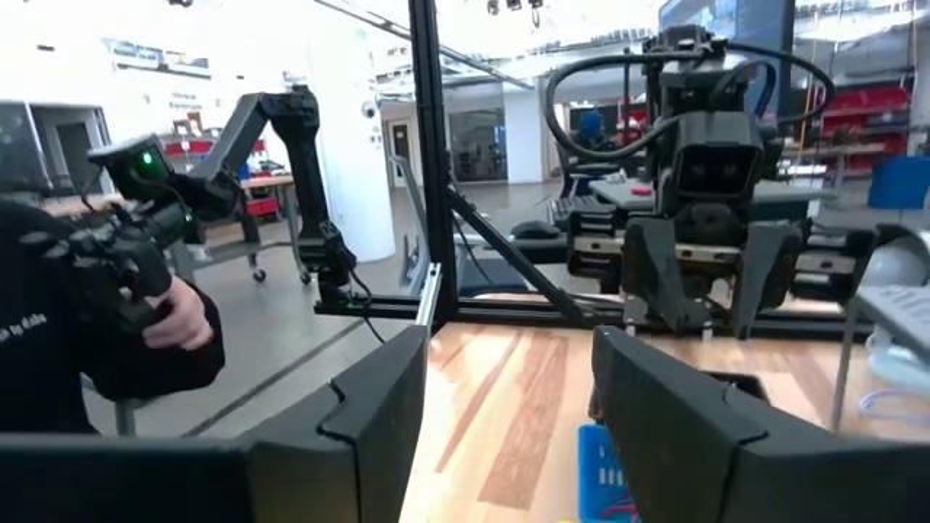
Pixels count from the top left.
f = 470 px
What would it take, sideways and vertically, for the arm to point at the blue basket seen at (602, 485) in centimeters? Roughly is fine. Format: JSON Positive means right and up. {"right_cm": 9, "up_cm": -22}
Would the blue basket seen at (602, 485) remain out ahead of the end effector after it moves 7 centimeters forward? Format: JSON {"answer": true}
